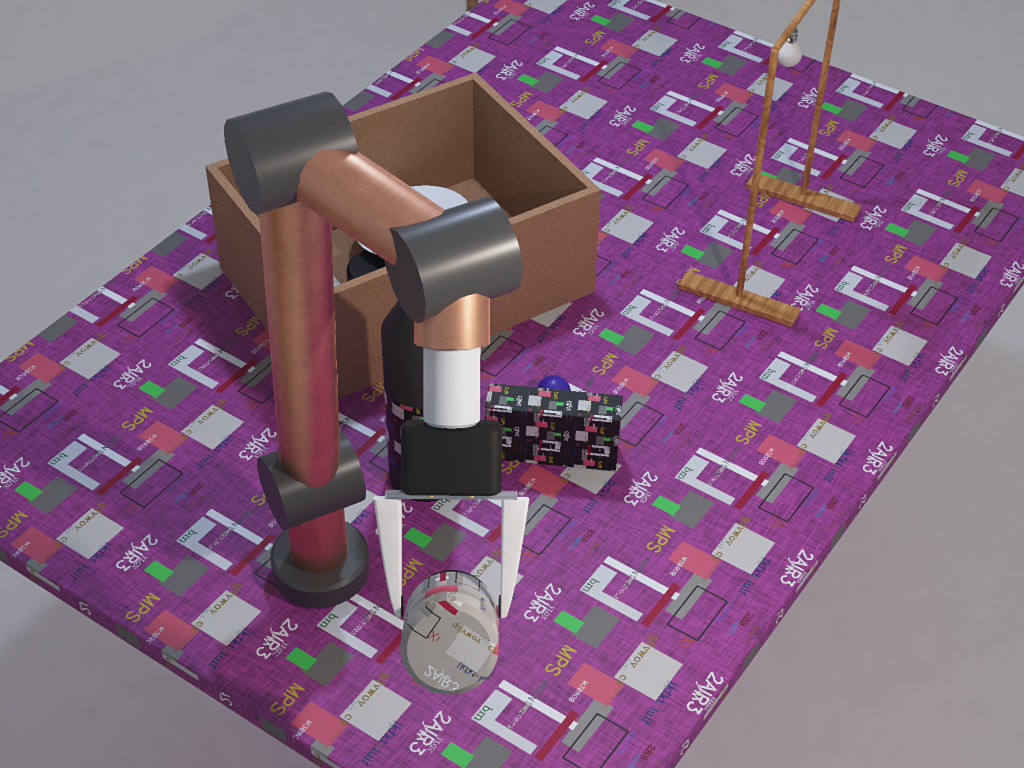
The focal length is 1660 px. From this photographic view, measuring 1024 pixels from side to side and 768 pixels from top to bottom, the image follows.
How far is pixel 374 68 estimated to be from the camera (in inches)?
154.40

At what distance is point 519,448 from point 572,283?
29.5cm

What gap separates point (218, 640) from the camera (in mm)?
1777

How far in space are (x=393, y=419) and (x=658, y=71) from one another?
947 mm

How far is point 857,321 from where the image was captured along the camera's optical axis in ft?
7.056

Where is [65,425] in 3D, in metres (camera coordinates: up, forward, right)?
(-0.050, 2.000, -0.539)

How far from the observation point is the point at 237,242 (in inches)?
82.43

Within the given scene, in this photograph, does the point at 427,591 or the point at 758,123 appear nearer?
the point at 427,591

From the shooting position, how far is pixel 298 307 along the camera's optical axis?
4.897 ft

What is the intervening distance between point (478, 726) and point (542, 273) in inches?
25.14

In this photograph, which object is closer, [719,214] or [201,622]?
[201,622]

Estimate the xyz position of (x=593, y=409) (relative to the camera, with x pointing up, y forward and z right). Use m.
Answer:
(-0.029, 1.908, 0.094)

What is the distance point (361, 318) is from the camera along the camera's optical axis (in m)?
1.971

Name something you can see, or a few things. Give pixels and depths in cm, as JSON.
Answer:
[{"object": "bulb", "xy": [790, 51], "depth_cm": 195.6}, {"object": "box", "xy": [556, 426], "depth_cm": 191.6}]

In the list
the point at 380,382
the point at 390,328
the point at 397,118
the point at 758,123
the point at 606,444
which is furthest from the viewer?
the point at 758,123

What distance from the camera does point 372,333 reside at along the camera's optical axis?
6.556 ft

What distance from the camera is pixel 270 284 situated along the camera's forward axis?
148.5cm

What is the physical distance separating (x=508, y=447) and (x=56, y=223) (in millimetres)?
1867
